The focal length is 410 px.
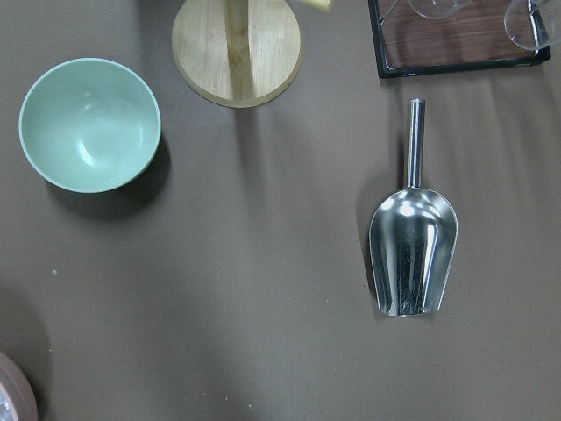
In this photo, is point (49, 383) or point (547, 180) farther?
point (547, 180)

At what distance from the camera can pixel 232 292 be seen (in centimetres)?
44.9

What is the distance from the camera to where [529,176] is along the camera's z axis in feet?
1.608

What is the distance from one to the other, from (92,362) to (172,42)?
0.361 meters

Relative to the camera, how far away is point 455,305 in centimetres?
47.0

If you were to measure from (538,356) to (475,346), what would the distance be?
0.079 meters

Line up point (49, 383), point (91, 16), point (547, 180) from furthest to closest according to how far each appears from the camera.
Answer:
point (547, 180)
point (91, 16)
point (49, 383)

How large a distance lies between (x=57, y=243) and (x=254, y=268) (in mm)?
215

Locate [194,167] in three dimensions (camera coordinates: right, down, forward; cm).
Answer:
(-9.8, -4.6, 45.6)

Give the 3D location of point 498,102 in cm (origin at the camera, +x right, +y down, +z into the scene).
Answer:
(26.5, -13.1, 49.4)

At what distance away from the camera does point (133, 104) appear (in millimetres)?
430

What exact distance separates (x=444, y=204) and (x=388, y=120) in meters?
0.121

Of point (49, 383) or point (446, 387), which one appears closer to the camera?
point (49, 383)

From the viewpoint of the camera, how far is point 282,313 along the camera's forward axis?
0.452m

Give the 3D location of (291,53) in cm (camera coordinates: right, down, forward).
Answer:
(1.1, -17.9, 46.5)

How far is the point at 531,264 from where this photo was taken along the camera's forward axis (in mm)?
482

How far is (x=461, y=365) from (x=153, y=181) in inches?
16.06

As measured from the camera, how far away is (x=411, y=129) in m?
0.430

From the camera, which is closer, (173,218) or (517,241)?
(173,218)

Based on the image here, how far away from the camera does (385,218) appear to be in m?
0.436

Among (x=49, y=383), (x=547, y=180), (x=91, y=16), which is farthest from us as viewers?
(x=547, y=180)

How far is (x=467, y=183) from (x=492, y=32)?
0.620 ft

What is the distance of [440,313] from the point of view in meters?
0.468
